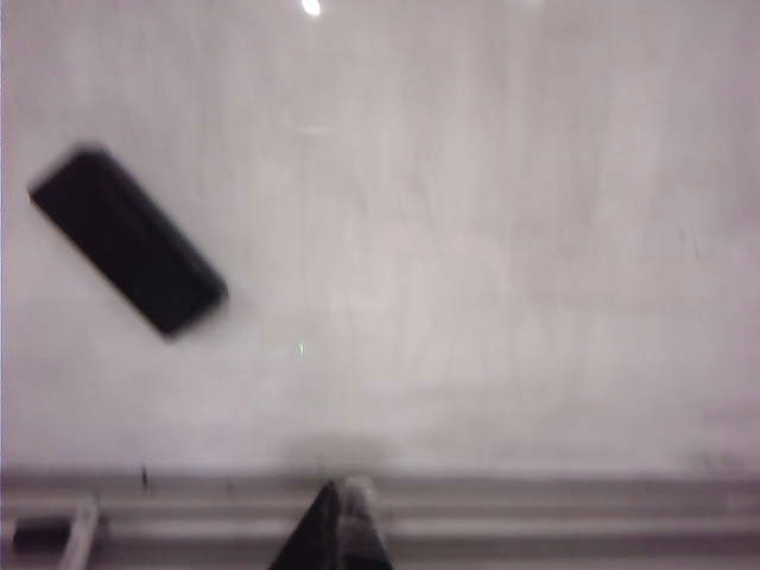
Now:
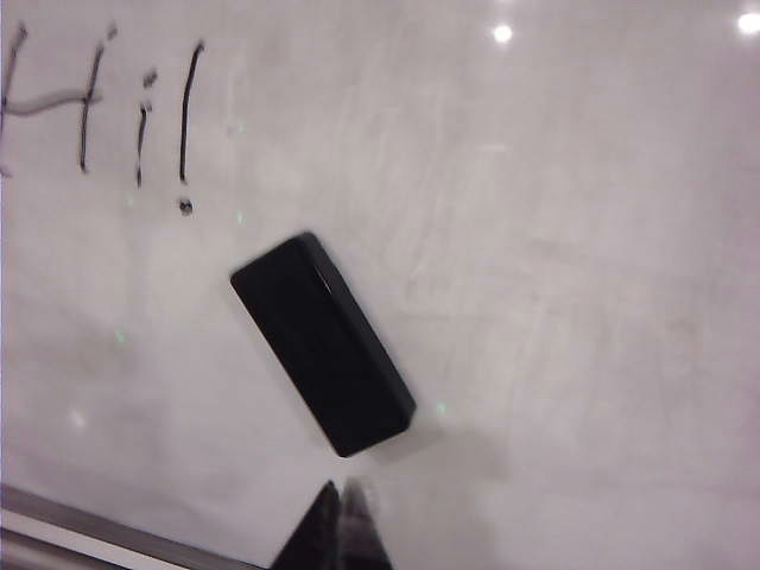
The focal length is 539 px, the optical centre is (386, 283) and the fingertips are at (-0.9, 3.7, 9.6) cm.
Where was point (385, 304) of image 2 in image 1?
[182, 205]
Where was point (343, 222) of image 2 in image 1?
[127, 135]
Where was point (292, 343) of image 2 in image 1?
[104, 246]
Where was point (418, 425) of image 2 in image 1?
[236, 305]
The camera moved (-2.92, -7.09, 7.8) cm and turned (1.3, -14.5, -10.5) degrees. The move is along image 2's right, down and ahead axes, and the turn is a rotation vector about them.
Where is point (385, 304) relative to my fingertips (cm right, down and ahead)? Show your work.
Same point in image 1: (182, 205)
Lens distortion: small
Corrected for the turn = (182, 205) rotated by (-1.3, 14.5, 10.5) degrees = (342, 200)
Parallax in y = 200 − 304 = -104 px
Pixels from centre = 200 − 283 = -83 px
Depth = (focal length × move down − pixels from centre × move ahead) / parallax = (539 × (-7.09) − (-83) × 7.8) / (-104) = (-3821.51 − (-647.4)) / (-104) = -3174.11 / (-104) = 30.5 cm
Right of the camera = (x − centre x) × depth / focal length = (385 − 386) × 30.5 / 539 = -0.1 cm
Down from the camera = (y − centre y) × depth / focal length = (304 − 283) × 30.5 / 539 = 1.2 cm
From the fingertips = (right, down, depth) − fingertips = (-0.1, 1.2, 30.5) − (-0.9, 3.7, 9.6) = (0.8, -2.5, 20.9) cm
Between the fingers? no
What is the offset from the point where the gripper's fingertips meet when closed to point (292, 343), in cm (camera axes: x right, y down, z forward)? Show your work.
Same point in image 1: (104, 246)
Lens distortion: small
Corrected for the turn = (104, 246) rotated by (-1.3, 14.5, 10.5) degrees = (269, 227)
Parallax in y = 227 − 343 = -116 px
Pixels from centre = 227 − 283 = -56 px
Depth = (focal length × move down − pixels from centre × move ahead) / parallax = (539 × (-7.09) − (-56) × 7.8) / (-116) = (-3821.51 − (-436.8)) / (-116) = -3384.71 / (-116) = 29.2 cm
Right of the camera = (x − centre x) × depth / focal length = (292 − 386) × 29.2 / 539 = -5.1 cm
Down from the camera = (y − centre y) × depth / focal length = (343 − 283) × 29.2 / 539 = 3.3 cm
From the fingertips = (right, down, depth) − fingertips = (-5.1, 3.3, 29.2) − (-0.9, 3.7, 9.6) = (-4.2, -0.4, 19.6) cm
Between the fingers? no
